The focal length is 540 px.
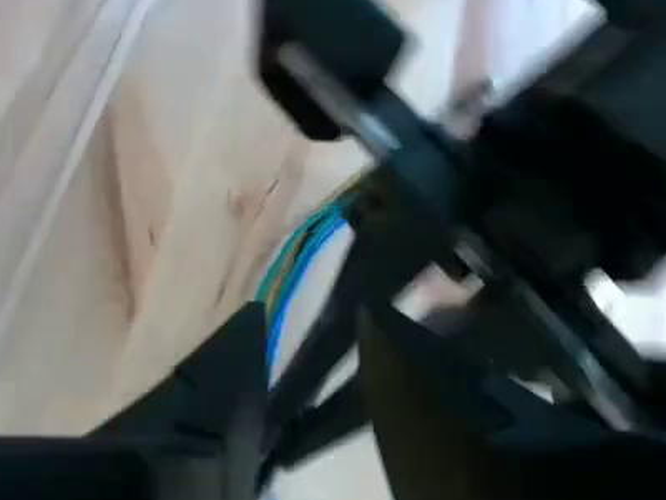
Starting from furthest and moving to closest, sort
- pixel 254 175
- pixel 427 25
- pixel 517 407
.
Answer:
pixel 427 25, pixel 254 175, pixel 517 407

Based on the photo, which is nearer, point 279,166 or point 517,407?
point 517,407

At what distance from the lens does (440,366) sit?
0.256 feet

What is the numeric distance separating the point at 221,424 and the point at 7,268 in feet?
0.631

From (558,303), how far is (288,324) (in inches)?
5.47

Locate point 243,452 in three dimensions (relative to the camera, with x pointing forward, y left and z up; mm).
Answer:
(68, 11, -26)

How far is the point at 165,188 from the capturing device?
24.9 cm

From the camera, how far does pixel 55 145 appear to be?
230 mm

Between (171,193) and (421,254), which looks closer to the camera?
(421,254)

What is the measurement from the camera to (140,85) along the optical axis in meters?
0.257

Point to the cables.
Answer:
[284, 279]

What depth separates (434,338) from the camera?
0.293 ft

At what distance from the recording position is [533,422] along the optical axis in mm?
64

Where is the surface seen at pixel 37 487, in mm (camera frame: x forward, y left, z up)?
(33, 19, -15)

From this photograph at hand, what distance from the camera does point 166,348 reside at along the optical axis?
23.0 cm

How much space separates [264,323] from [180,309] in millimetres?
153

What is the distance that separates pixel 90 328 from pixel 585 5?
44.0 cm

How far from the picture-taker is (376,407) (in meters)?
0.095
